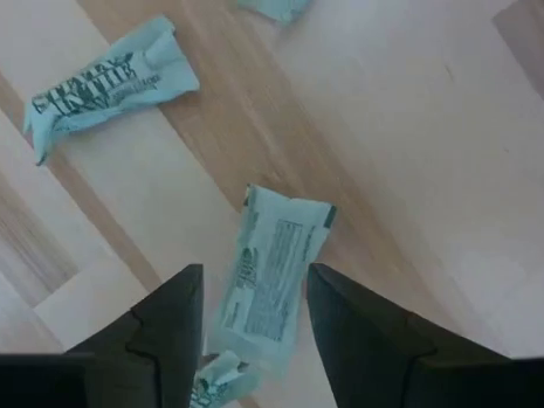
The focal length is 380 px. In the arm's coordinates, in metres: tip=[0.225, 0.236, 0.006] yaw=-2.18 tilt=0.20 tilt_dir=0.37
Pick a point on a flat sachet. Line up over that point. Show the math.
Flat sachet: pixel (272, 281)
Spot straight below the gripper: (260, 261)
Offset right in the picture ≈ 0.004 m
Offset up in the picture ≈ -0.007 m
Picture right, in the arm's axes = (cos(yaw), sin(yaw)) = (cos(-2.18), sin(-2.18)) = (-0.572, -0.820)
Picture up, in the arm's axes = (-sin(yaw), cos(yaw)) = (0.820, -0.572)
Move = offset right × picture right + offset up × picture up = 0.004 × (-0.572, -0.820) + (-0.007) × (0.820, -0.572) = (-0.008, 0.001) m
New position = tip + move = (0.225, 0.236) + (-0.008, 0.001) = (0.217, 0.237) m
Length of the move = √((-0.008)² + 0.001²) = 0.008 m
Lined up already (within 0.02 m)? 0.008 < 0.02, so yes
